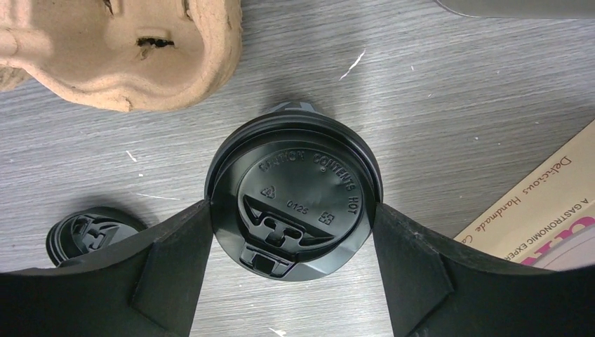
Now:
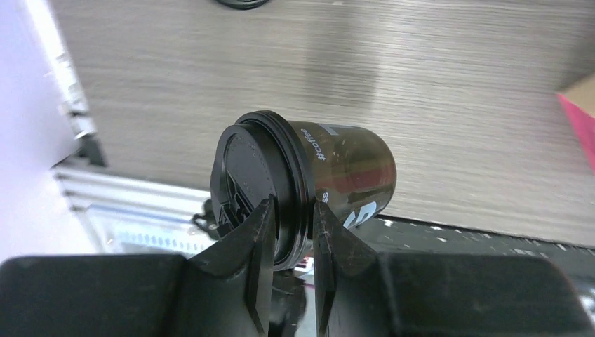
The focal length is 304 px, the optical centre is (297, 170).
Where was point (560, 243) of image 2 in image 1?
out of view
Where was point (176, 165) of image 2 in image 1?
out of view
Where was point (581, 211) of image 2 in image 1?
out of view
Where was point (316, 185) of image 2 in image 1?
moved
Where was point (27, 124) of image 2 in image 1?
out of view
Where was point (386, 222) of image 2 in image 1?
out of view
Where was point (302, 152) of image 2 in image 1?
moved
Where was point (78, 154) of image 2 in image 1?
out of view
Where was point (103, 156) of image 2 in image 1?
out of view
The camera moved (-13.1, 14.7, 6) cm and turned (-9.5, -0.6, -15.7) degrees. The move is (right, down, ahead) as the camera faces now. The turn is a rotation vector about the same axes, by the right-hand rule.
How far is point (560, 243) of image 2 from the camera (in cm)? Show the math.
Match in image 1: out of view, so can't triangulate
Depth by eye: about 34.5 cm
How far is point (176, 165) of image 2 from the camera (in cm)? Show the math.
Match in image 1: out of view, so can't triangulate
Depth by eye: about 37.0 cm
